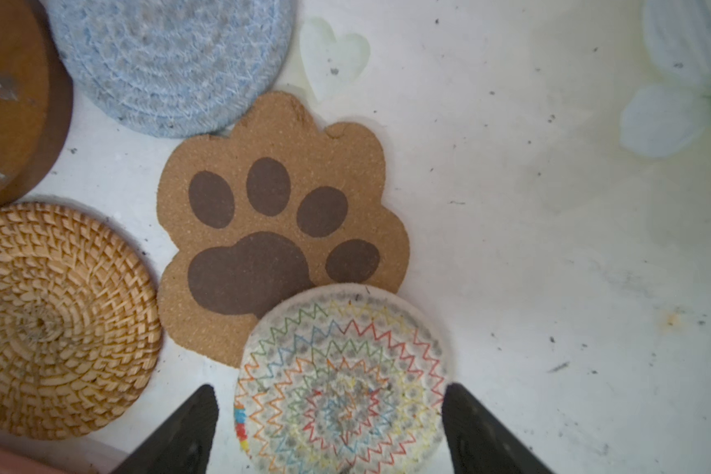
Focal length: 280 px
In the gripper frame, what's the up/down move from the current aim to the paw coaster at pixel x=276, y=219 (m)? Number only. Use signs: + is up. 0.038
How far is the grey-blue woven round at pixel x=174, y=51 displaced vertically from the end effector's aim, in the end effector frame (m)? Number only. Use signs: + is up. 0.103
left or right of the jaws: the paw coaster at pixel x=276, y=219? left
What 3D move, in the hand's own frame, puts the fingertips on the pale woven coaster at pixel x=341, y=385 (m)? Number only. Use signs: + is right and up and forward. (0.007, -0.025, 0.024)
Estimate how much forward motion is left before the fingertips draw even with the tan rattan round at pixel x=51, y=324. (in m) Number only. 0.040
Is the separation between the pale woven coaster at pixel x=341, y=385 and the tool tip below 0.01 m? No.
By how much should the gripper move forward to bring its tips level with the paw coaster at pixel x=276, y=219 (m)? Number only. 0.057
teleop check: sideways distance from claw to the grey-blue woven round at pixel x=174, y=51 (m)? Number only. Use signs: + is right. -0.066
